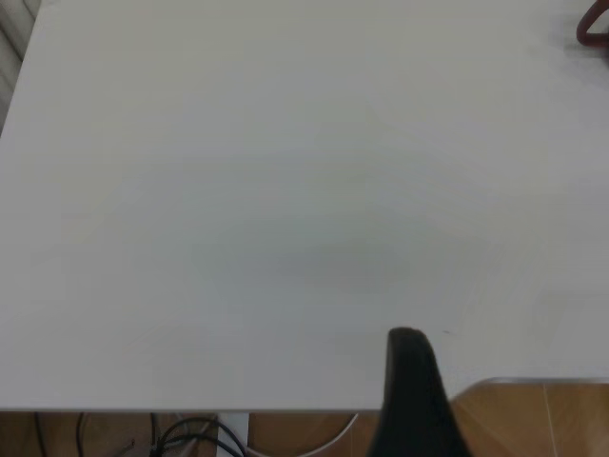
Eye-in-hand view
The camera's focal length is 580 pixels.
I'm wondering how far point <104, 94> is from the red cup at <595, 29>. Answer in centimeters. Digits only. 48.4
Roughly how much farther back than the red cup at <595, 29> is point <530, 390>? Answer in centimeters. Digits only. 75.4
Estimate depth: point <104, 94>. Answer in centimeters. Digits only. 59.4
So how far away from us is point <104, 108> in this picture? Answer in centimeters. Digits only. 58.6
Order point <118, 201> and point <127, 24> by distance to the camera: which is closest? point <118, 201>
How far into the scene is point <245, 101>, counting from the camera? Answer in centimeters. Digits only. 58.1
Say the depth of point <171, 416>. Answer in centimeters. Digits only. 139.1
